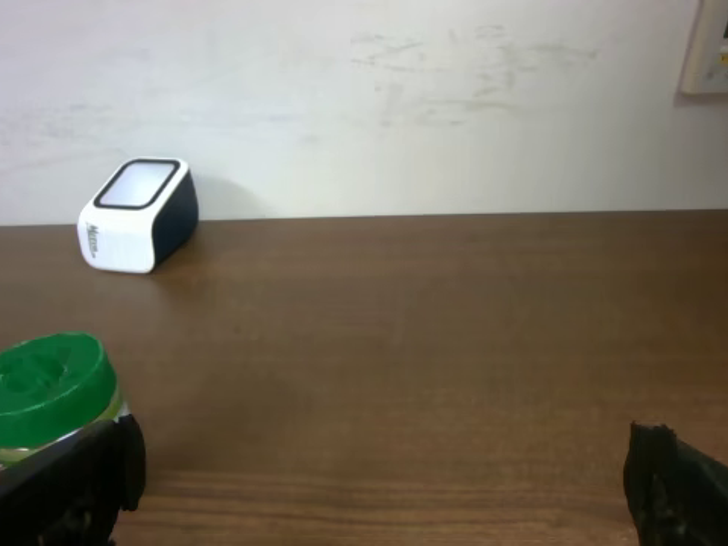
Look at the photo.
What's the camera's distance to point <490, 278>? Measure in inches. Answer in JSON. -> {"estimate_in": 19.2}
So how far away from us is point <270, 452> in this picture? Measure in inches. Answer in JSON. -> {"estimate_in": 12.1}
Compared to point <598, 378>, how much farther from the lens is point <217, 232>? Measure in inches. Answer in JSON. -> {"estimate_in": 9.9}
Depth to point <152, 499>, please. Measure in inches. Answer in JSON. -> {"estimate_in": 11.1}
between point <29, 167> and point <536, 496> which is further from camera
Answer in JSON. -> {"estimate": "point <29, 167>"}
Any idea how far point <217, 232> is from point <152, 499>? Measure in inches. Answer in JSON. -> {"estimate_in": 14.7}
